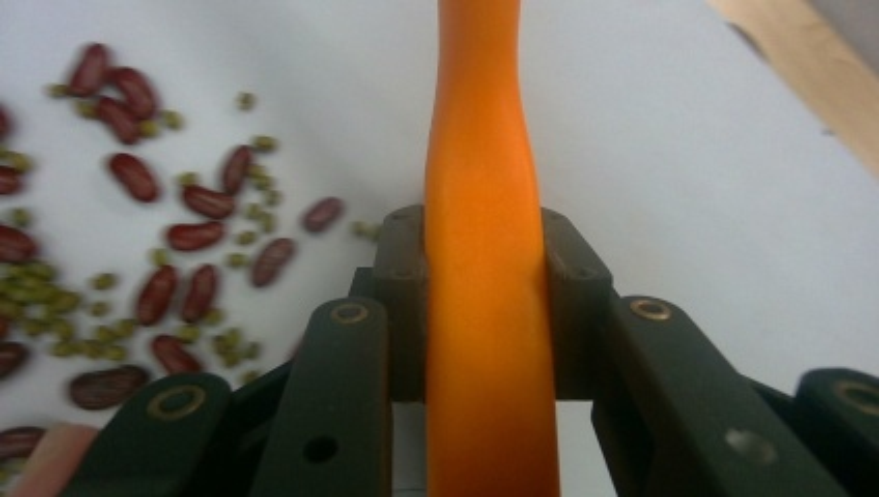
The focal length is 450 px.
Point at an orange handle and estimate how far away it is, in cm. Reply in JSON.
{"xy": [492, 454], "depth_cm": 6.9}
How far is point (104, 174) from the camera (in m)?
0.120
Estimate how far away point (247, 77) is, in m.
0.137
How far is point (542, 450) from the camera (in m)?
0.071
